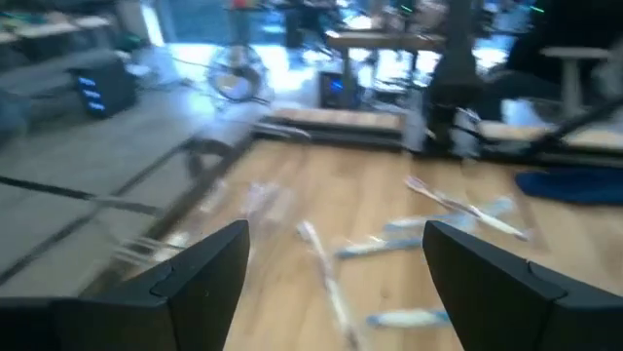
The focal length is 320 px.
Okay, the surface at (212, 144) versus the surface at (233, 243): which one's closer to the camera?
Answer: The surface at (233, 243).
How far back from the surface at (359, 279) is the surface at (248, 28) along the optical axis? Round it.
Answer: 161 inches.
The surface at (343, 35) is how far from the camera? Round it.
Answer: 71 inches.
Does the gap between the lens and the surface at (311, 153) exceed 50 inches? Write 1 for yes and 0 for no.
Answer: 0
